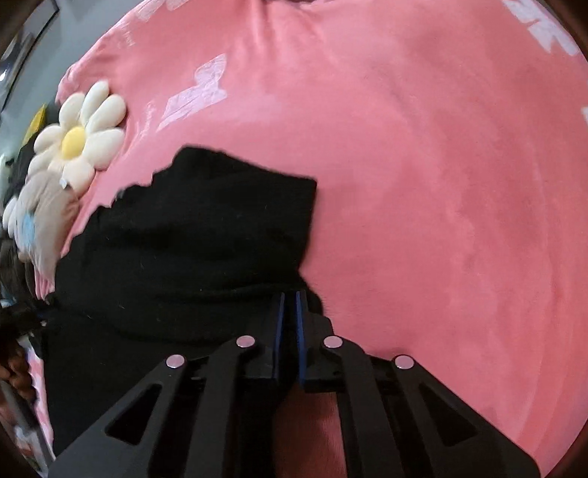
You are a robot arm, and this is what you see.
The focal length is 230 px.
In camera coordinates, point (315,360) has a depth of 2.8 inches.
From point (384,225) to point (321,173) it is 2.7 inches.
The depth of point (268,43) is 15.9 inches.
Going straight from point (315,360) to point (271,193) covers 4.6 inches.
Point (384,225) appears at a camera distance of 5.9 inches.
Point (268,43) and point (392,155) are 18.8 inches apart.
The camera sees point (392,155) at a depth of 7.4 inches.
